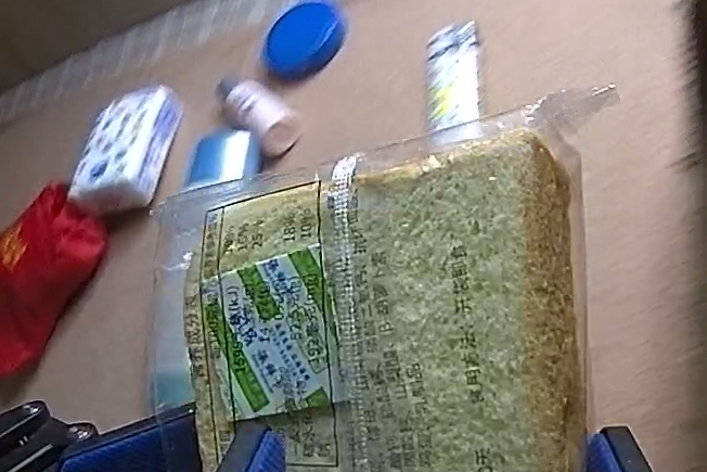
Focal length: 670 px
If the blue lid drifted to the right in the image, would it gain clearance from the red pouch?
yes

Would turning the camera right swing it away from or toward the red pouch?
away from

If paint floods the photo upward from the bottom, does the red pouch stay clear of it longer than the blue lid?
no

